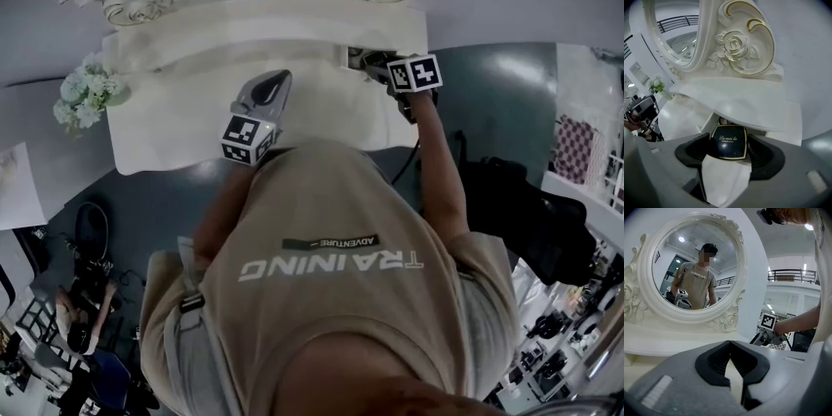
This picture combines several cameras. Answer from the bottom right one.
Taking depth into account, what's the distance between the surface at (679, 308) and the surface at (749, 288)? 50.8 centimeters
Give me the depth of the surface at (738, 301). 40.4 centimeters
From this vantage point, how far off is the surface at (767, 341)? 25.0 centimeters
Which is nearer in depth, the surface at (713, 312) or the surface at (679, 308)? The surface at (679, 308)
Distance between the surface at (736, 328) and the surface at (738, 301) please 20.8 centimeters
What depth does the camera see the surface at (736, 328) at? 47.0 centimeters
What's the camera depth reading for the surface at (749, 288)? 49.1 centimeters
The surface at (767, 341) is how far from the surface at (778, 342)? 5.5 centimeters
